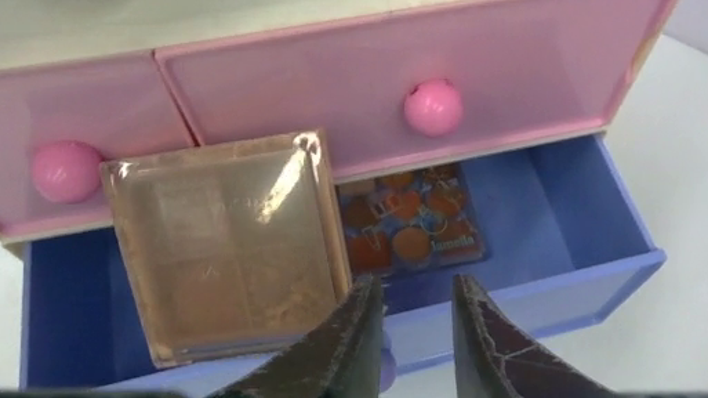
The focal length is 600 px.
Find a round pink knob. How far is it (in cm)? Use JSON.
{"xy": [435, 111], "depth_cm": 18.9}
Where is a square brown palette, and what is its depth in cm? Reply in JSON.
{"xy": [224, 207], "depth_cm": 18.1}
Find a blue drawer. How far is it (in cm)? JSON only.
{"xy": [548, 221], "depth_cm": 30.4}
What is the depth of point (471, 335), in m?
0.102
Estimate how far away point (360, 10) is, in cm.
15.8
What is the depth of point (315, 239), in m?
0.184
